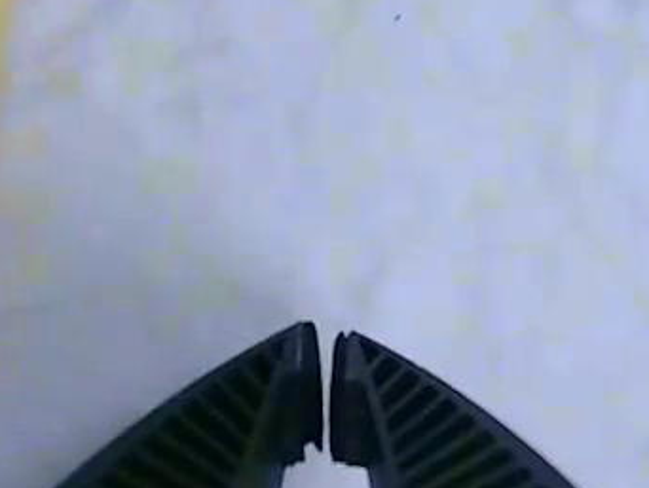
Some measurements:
the surface at 323,190 observed depth: 14.0cm
true distance the surface at 76,160 to the surface at 266,394: 5.1cm
the surface at 35,179 → the surface at 147,255 length: 2.0cm
the surface at 323,190 ↔ the surface at 621,428 distance: 6.5cm
nearer the camera, the surface at 35,179 or the surface at 266,394: the surface at 266,394
the surface at 76,160 distance from viewpoint: 13.6cm
the surface at 147,255 depth: 13.7cm
the surface at 519,333 distance to camera: 14.3cm
